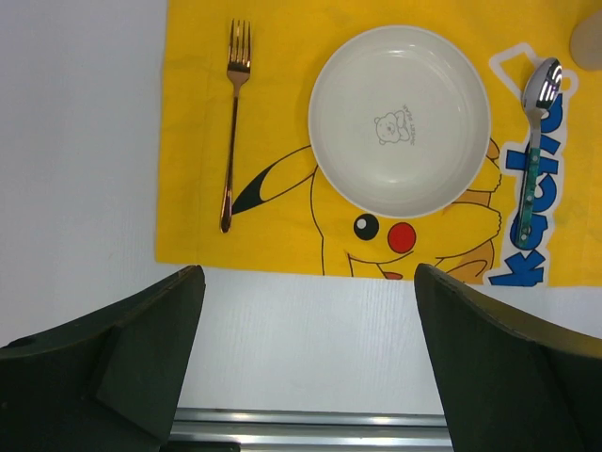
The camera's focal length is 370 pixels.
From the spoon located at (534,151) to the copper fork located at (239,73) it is 34.4 cm.
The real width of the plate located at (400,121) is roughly 20.6 cm.
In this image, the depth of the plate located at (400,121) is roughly 40.6 cm.
